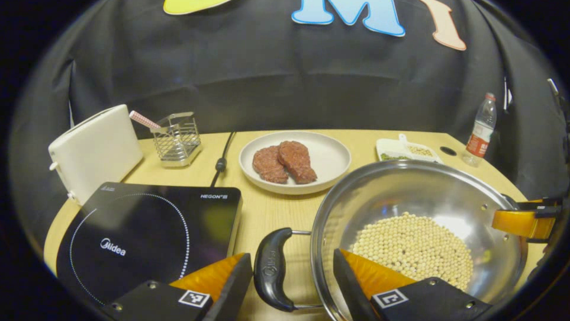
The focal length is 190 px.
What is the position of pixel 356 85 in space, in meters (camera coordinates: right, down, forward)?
(0.218, -0.264, 0.512)

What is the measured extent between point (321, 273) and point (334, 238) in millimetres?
79

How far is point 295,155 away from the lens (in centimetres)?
37.4

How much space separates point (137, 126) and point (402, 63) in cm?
95.0

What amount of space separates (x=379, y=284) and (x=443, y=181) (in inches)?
8.57

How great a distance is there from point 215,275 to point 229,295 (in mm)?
24

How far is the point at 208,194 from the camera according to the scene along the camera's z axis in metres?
0.22

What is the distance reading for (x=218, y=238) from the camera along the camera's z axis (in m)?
0.17

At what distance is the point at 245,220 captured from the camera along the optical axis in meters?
0.26

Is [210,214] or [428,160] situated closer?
[210,214]

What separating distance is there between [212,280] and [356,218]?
0.18m

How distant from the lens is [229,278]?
0.10 meters

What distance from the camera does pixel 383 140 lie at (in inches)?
17.40

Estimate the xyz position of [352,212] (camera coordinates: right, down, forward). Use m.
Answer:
(0.079, 0.070, 0.206)

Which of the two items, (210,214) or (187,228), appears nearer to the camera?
(187,228)

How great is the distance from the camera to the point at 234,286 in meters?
0.09

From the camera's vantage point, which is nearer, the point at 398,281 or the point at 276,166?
the point at 398,281

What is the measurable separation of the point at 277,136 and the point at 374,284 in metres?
0.41

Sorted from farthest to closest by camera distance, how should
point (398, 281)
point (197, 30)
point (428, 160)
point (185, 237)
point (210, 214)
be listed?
1. point (197, 30)
2. point (428, 160)
3. point (210, 214)
4. point (185, 237)
5. point (398, 281)

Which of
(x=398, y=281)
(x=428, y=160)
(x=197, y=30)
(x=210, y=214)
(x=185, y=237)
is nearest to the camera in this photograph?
(x=398, y=281)

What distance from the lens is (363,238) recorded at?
19.6 centimetres

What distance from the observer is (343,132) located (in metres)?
0.55

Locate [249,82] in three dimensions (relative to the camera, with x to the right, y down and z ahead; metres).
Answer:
(-0.106, -0.259, 0.502)
